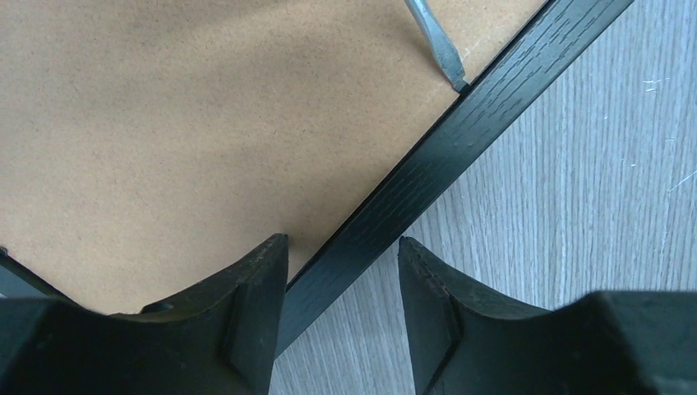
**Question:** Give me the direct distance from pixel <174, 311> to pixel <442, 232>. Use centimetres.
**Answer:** About 12 cm apart.

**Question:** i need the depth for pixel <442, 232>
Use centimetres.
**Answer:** Estimated at 16 cm.

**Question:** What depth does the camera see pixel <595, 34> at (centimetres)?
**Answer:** The depth is 11 cm.

